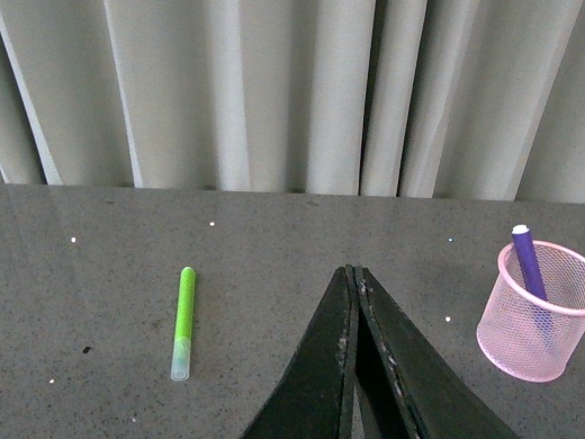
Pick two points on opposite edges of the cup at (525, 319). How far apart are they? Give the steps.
Real span ≈ 12.6 cm
Edges: (495, 365), (573, 251)
Apparent span = √((573 − 495)² + (365 − 251)²) = 138 px
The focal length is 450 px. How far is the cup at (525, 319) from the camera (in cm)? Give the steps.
Distance = focal length × real span ÷ apparent span = 450 × 12.6 ÷ 138 = 41.1 cm
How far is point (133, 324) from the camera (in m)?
0.433
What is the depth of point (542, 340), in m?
0.372
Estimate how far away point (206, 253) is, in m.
0.532
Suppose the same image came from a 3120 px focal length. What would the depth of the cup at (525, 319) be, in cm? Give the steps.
Distance = focal length × real span ÷ apparent span = 3120 × 12.6 ÷ 138 = 284.9 cm
